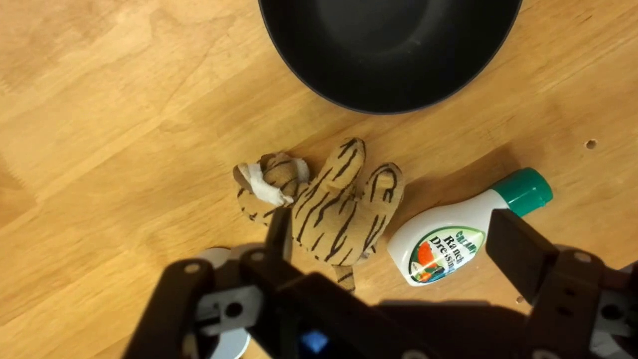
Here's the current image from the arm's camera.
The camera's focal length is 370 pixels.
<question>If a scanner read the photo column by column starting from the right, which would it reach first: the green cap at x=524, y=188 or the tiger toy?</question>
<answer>the green cap</answer>
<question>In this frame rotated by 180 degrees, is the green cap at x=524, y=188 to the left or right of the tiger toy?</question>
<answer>left</answer>
